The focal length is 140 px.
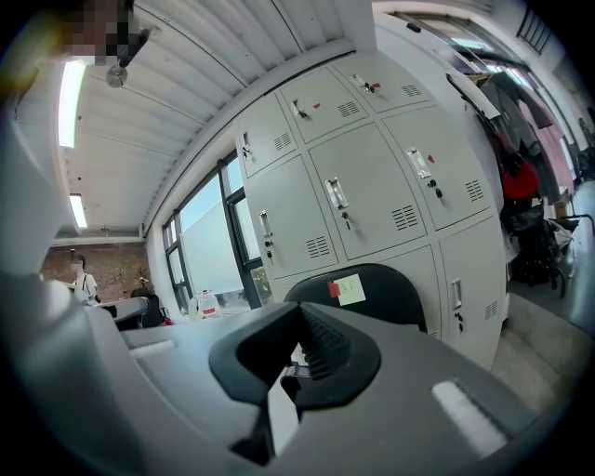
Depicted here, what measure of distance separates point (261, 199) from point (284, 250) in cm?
22.4

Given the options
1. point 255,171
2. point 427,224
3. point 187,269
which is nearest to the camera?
point 427,224

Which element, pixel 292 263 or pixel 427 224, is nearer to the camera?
pixel 427 224

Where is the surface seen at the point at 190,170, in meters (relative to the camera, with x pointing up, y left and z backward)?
(0.925, 1.609, -1.618)

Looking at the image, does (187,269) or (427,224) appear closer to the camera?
(427,224)

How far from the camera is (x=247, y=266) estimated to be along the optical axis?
1.532 metres

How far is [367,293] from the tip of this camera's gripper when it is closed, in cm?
32.9

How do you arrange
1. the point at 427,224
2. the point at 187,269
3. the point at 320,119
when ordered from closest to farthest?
the point at 427,224
the point at 320,119
the point at 187,269

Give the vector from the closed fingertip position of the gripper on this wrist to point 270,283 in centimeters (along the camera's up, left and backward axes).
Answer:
(-13.9, 11.7, -42.3)

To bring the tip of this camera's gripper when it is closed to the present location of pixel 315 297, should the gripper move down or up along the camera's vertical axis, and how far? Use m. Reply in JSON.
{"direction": "down", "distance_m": 0.146}

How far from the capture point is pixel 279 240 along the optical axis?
20.25 inches

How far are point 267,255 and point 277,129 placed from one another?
0.533 meters

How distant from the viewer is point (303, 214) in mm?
480

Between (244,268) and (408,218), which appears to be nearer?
(408,218)

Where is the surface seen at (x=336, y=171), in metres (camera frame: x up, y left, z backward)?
(0.209, -0.115, -0.437)

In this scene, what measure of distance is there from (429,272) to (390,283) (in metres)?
0.151

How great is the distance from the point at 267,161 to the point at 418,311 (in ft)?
2.375

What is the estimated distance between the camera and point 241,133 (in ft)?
1.967

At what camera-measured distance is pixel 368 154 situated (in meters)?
0.396

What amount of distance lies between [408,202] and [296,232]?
0.376m

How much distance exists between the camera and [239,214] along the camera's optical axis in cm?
160.4

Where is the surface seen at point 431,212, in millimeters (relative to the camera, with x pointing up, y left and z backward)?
(66, -391, -330)

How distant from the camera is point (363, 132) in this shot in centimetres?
39.8

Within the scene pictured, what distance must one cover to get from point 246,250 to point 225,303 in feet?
3.160

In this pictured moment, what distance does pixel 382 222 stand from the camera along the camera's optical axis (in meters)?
0.388

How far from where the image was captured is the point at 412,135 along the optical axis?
337 mm

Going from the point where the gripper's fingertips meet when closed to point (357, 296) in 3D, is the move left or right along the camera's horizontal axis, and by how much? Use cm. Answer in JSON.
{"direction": "right", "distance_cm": 16.5}
